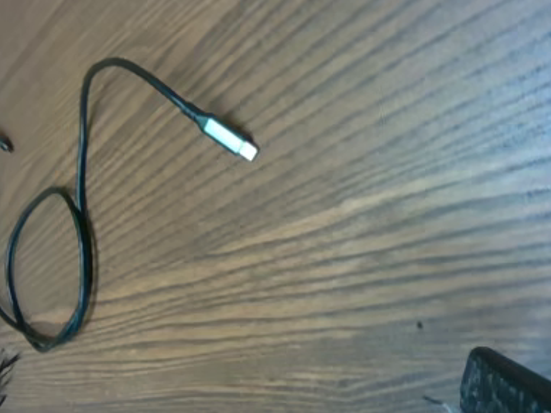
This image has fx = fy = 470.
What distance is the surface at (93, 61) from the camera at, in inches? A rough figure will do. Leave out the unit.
12
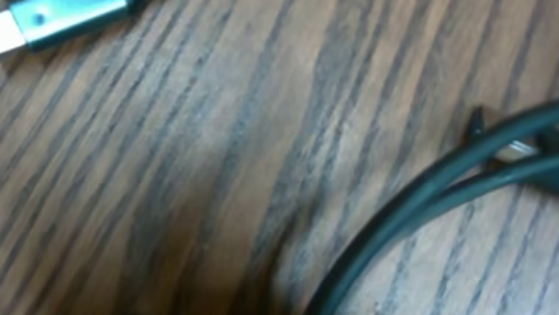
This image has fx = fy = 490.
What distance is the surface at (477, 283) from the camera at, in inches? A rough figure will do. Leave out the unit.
4
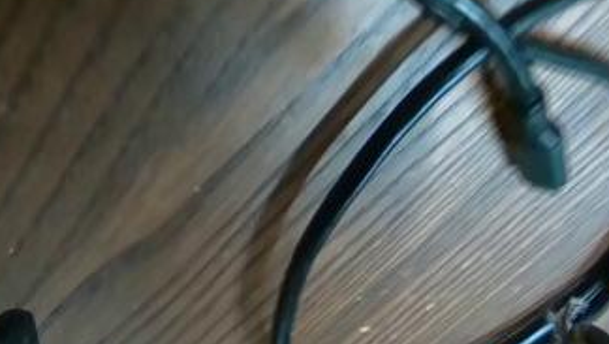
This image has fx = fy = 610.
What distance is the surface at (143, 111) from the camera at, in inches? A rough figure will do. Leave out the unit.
4
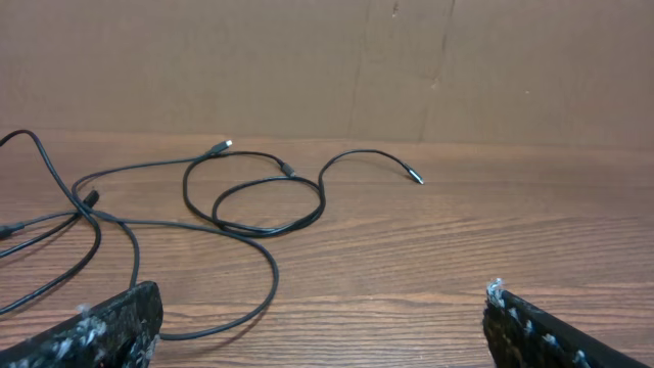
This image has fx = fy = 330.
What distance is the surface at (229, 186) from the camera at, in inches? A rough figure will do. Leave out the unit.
18
